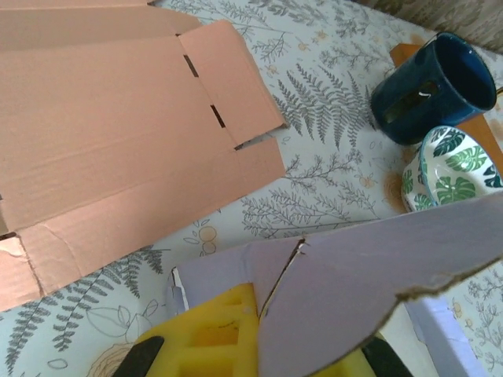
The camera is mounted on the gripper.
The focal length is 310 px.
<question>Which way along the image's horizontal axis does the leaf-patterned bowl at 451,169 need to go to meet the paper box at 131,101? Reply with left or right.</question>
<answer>left</answer>
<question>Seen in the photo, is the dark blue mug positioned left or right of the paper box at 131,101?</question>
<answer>right</answer>
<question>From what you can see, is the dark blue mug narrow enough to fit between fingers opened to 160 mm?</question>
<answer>yes</answer>
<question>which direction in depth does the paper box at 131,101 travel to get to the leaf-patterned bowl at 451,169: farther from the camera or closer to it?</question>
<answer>farther</answer>
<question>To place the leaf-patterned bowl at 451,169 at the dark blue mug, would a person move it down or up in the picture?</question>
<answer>up</answer>
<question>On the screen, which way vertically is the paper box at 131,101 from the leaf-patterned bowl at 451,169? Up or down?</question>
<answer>up</answer>
